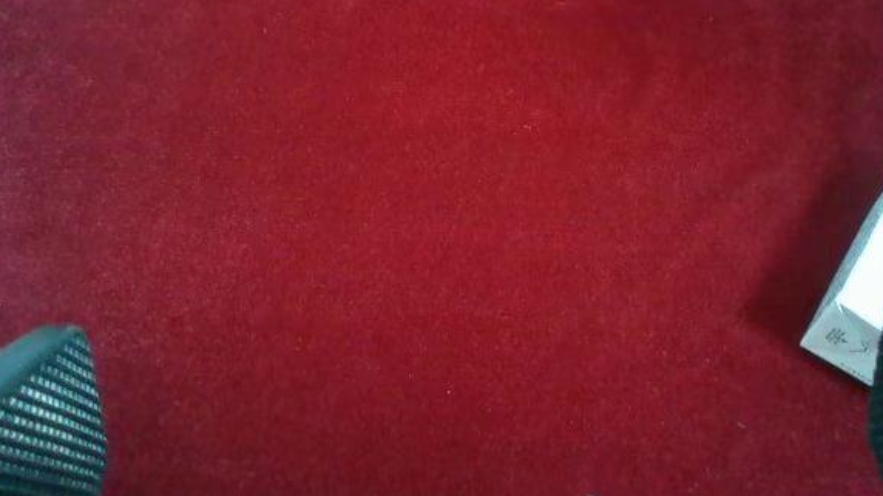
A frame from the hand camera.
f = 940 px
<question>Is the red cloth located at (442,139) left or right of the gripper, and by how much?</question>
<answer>left 0.8 centimeters</answer>
